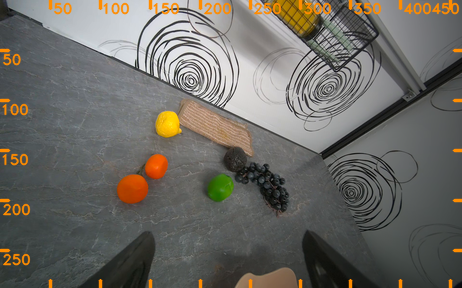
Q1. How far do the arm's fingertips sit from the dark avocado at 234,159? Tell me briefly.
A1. Measured at the fingertips, my distance to the dark avocado at 234,159 is 11.8 inches.

